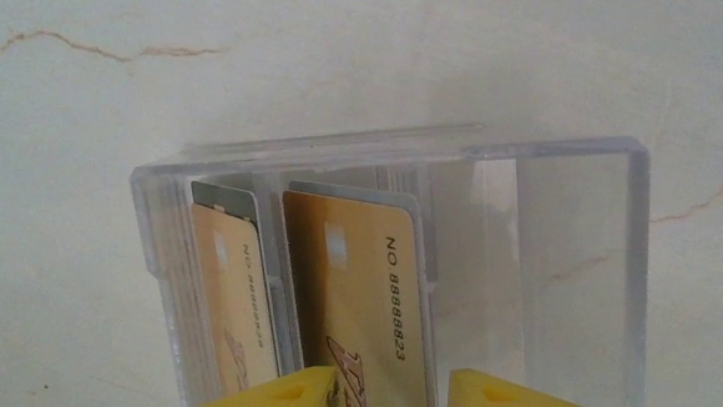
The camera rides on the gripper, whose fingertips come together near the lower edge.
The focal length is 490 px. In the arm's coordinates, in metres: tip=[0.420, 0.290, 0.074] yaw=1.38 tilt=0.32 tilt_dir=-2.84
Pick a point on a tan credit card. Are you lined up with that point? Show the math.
Tan credit card: at (352, 246)
Where the gripper would land: (395, 382)
Offset right in the image ≈ -0.010 m
Offset up in the image ≈ 0.026 m
Image right, in the arm's axes = (cos(yaw), sin(yaw)) = (cos(1.38), sin(1.38)) = (0.190, 0.982)
Image up, in the arm's axes = (-sin(yaw), cos(yaw)) = (-0.982, 0.190)
Move = offset right * image right + offset up * image up = -0.010 * (0.190, 0.982) + 0.026 * (-0.982, 0.190) = (-0.027, -0.005) m
Target = tip + move = (0.420, 0.290) + (-0.027, -0.005) = (0.393, 0.285) m
Length of the move = sqrt((-0.027)^2 + (-0.005)^2) = 0.027 m
Lined up (within 0.02 m)? 0.027 >= 0.02, so no
